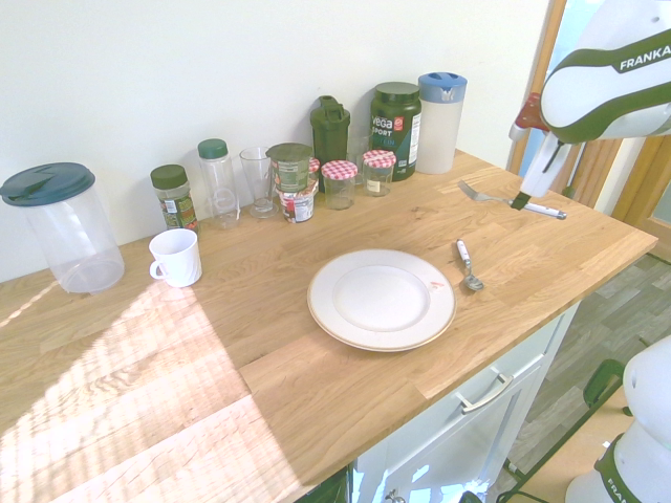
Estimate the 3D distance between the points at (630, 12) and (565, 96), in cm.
13.3
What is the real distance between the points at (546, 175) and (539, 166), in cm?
1.7
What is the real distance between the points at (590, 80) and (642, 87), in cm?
5.1
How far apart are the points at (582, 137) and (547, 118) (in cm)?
4.5
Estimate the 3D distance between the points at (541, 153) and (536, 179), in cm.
3.8
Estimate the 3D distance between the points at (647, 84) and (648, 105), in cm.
1.9
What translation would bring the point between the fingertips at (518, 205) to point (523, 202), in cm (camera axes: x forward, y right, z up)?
-2.6, -0.3, 0.3
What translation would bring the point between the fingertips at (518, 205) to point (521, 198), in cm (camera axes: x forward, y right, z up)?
-3.1, -0.8, 0.9
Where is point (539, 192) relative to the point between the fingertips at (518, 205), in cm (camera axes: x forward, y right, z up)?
-14.8, -3.5, 0.3
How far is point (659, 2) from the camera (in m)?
0.451
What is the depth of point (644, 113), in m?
0.436
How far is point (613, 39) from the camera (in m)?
0.485
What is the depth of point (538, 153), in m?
0.571
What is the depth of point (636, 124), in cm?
44.6
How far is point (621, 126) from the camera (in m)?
0.441
